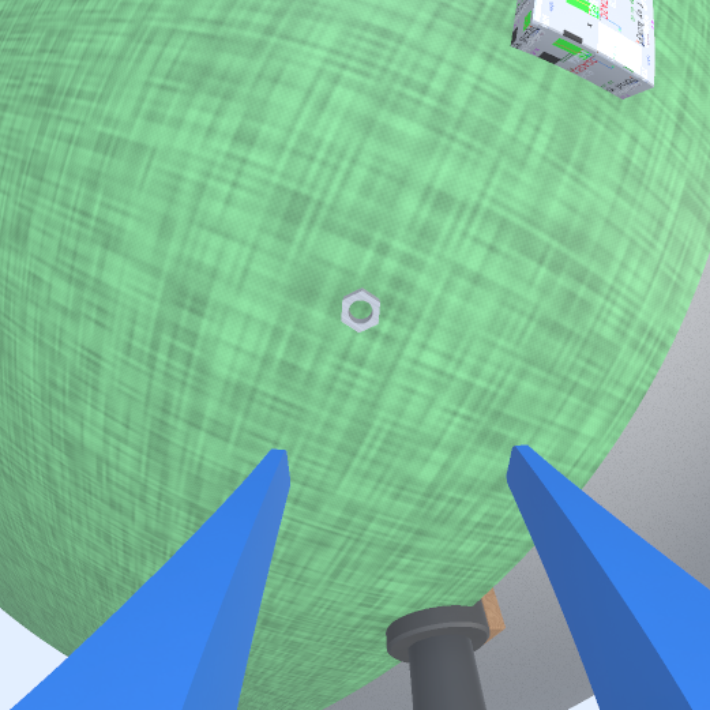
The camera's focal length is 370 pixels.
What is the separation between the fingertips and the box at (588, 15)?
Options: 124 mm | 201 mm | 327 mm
201 mm
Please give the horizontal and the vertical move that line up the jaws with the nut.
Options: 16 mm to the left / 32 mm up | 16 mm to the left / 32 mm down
16 mm to the left / 32 mm up
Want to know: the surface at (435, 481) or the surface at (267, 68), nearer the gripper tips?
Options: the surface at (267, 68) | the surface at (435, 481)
the surface at (435, 481)
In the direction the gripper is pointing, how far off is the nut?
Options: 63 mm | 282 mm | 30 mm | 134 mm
63 mm
